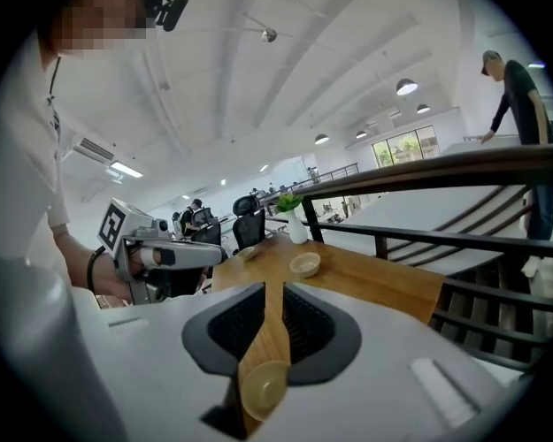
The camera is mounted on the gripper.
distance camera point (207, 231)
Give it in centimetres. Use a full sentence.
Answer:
The depth of point (207, 231) is 160.0 cm.
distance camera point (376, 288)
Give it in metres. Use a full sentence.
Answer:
Point (376, 288) appears at a camera distance of 0.304 m.
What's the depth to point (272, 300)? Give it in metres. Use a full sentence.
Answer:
From the viewpoint of this photo, point (272, 300) is 0.440 m away.
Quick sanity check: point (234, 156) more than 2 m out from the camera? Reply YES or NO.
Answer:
YES
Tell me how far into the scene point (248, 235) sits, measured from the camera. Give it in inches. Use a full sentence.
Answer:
The camera is separated from point (248, 235) by 48.0 in.
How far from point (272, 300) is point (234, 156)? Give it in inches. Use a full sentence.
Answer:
The 3D distance between point (234, 156) and point (272, 300) comes to 206.7 in.
